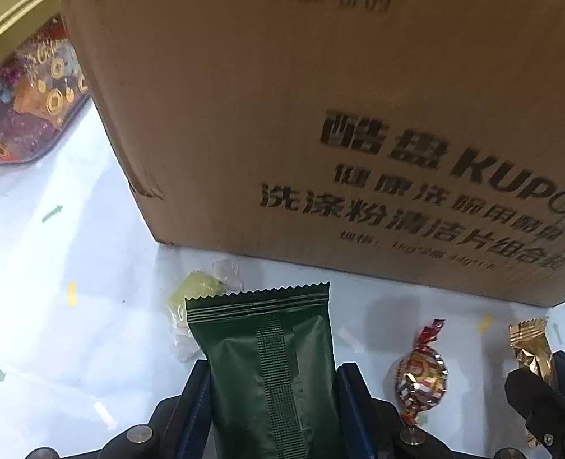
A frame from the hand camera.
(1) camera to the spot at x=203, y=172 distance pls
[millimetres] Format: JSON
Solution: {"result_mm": 108}
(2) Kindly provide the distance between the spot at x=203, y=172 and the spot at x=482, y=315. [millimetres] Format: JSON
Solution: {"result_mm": 151}
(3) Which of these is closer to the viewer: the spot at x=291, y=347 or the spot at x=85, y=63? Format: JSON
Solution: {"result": "spot at x=85, y=63"}
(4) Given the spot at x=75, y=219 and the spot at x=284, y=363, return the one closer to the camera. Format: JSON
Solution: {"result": "spot at x=284, y=363"}
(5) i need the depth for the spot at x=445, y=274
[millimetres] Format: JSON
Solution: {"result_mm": 143}
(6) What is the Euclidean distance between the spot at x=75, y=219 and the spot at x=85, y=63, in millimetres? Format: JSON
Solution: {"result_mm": 121}
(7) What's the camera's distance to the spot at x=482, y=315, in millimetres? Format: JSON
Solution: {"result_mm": 154}
